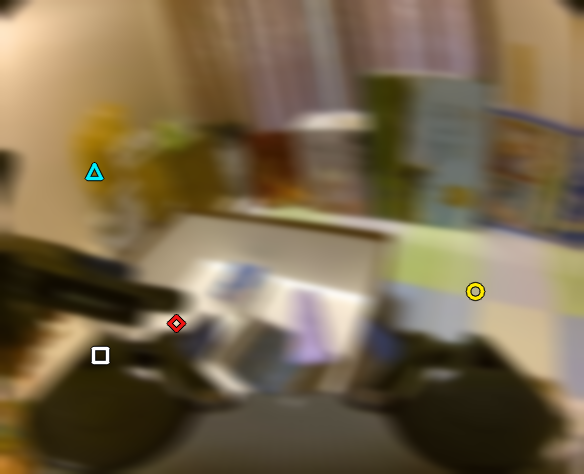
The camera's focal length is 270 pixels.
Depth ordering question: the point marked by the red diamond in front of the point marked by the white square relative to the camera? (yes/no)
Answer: No.
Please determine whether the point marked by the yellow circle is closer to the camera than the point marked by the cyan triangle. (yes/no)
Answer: Yes.
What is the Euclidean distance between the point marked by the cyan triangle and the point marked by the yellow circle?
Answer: About 64.3 inches.
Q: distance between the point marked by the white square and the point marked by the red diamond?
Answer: About 14.3 inches.
